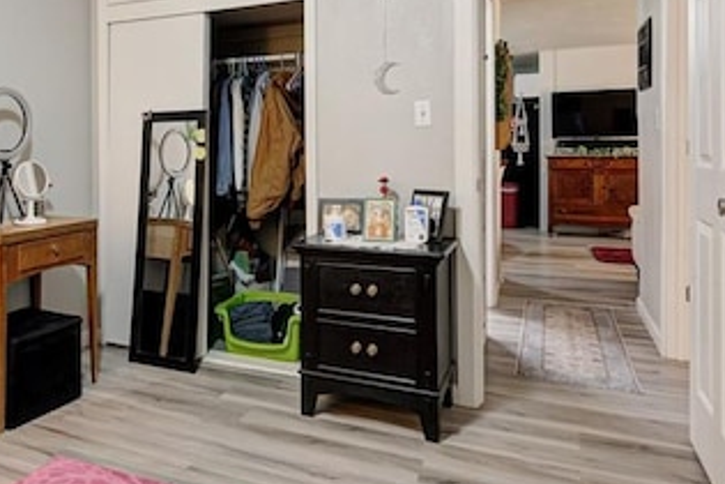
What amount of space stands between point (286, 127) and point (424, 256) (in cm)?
129

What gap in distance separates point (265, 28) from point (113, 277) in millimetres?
1803

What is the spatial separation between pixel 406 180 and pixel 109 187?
1.66 meters

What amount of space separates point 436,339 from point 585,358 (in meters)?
1.40

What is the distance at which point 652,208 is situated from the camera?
399 centimetres

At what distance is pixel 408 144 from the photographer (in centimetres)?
281

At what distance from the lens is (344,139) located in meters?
2.89

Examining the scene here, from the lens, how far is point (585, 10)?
5.98 meters

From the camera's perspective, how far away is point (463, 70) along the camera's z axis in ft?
8.71

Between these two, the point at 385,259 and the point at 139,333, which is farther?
the point at 139,333

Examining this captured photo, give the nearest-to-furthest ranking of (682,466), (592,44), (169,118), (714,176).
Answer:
(714,176) → (682,466) → (169,118) → (592,44)

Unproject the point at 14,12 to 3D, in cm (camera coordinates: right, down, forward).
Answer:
(-168, -110, 260)

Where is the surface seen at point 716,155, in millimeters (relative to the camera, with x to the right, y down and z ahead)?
(1040, -285, 2073)

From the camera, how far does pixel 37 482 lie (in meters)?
2.02

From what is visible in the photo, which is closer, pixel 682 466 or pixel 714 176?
pixel 714 176

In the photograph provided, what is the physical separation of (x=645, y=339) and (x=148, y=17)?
3283 mm

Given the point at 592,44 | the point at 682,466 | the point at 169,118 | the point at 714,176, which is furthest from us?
the point at 592,44

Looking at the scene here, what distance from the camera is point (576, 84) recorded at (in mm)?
8212

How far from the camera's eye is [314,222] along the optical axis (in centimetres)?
293

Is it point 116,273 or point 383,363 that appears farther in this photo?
point 116,273

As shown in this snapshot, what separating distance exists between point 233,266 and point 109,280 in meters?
0.70

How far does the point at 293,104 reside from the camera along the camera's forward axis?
336cm

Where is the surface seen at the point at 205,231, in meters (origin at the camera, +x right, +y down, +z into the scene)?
(-0.82, -0.06, 3.13)
